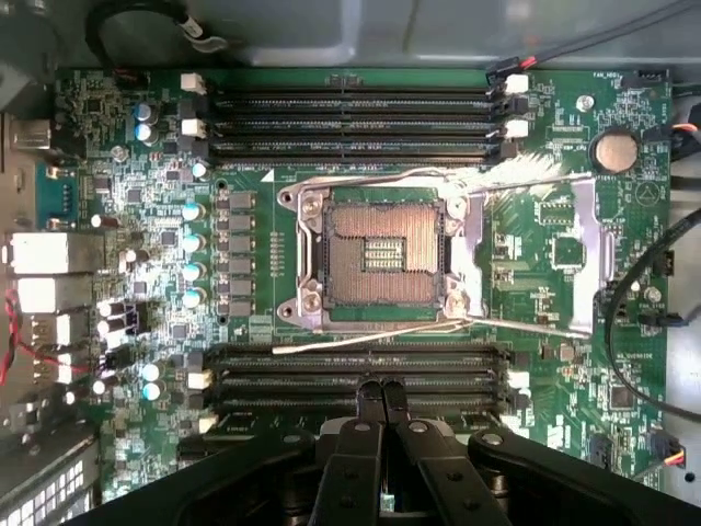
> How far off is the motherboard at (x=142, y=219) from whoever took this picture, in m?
0.212m.
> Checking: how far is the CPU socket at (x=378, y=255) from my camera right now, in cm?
21.1cm.
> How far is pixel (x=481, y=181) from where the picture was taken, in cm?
20.9cm.
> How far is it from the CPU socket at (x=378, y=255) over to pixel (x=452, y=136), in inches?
2.7in.
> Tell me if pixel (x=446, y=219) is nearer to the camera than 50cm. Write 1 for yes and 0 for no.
1
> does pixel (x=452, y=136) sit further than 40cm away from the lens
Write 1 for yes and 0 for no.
0
